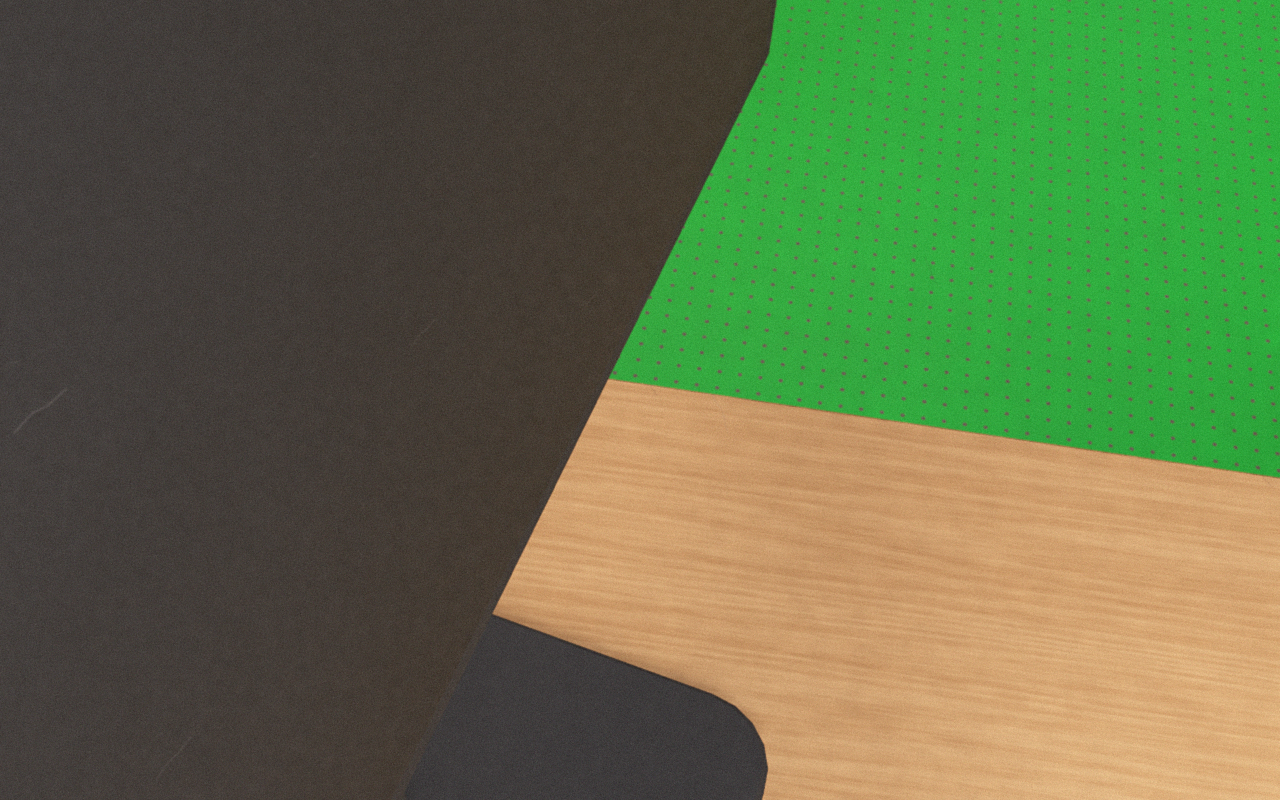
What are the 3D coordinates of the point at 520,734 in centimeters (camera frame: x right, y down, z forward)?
(-3.7, 10.3, 54.1)

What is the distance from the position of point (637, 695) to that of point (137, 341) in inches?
13.74

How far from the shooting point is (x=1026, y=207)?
5.538 ft

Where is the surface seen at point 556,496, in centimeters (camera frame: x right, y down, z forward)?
(-2.9, 3.3, 60.6)

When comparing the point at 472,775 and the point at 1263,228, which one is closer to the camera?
the point at 472,775

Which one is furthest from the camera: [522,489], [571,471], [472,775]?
[571,471]

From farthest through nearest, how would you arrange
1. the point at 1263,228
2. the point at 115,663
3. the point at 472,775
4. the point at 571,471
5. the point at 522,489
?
the point at 1263,228, the point at 571,471, the point at 472,775, the point at 522,489, the point at 115,663

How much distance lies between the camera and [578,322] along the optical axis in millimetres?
458

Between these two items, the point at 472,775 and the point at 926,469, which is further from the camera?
the point at 926,469

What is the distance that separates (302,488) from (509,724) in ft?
0.85

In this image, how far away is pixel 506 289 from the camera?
38.1cm

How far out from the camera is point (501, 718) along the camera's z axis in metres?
0.54

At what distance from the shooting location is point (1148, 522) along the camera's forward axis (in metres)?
0.61

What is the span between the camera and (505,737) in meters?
0.54

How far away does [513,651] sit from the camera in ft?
1.83

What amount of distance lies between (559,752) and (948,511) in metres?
0.17

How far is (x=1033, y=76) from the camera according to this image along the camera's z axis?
1.80m

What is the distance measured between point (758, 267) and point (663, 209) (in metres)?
1.12

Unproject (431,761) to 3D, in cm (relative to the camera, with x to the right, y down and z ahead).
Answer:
(-6.3, 11.0, 53.4)

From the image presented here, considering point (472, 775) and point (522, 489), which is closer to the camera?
point (522, 489)

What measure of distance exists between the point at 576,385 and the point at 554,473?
28 millimetres

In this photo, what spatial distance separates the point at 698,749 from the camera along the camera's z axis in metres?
0.54

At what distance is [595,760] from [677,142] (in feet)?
0.62
